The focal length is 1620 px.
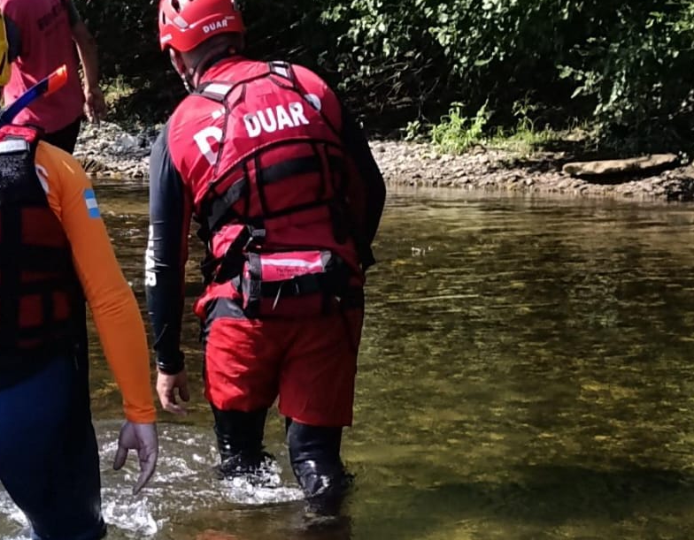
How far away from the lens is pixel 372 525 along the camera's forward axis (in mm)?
5661

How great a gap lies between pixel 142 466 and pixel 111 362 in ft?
1.03

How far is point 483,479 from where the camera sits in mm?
6175

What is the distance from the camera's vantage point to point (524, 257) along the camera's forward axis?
11.8 m

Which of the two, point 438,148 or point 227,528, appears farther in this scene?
point 438,148

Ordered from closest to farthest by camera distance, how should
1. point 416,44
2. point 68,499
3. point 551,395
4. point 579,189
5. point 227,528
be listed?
point 68,499 → point 227,528 → point 551,395 → point 579,189 → point 416,44

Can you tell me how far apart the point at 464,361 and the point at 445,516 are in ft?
8.05

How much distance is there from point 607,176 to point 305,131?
11.8m

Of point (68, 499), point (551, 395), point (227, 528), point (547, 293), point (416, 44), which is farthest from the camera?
point (416, 44)

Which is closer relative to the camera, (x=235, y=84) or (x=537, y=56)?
(x=235, y=84)

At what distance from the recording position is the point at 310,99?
5330mm

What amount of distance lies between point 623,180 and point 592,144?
175 cm

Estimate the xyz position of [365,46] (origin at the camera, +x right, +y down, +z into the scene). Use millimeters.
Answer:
(236, -2912, 21025)

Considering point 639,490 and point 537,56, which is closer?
point 639,490

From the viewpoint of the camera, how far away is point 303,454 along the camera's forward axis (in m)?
5.56

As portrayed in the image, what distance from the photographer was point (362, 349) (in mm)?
8561

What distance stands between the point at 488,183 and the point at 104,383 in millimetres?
10164

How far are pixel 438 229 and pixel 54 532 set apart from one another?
30.0ft

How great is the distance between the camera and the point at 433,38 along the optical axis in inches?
769

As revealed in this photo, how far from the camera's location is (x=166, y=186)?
17.7 ft

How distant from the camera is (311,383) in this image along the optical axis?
5.41 m

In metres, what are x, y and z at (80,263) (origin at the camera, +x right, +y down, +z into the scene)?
(-0.71, -0.02, 4.33)

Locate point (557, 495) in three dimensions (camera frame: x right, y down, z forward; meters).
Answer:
(0.77, 0.82, 5.97)
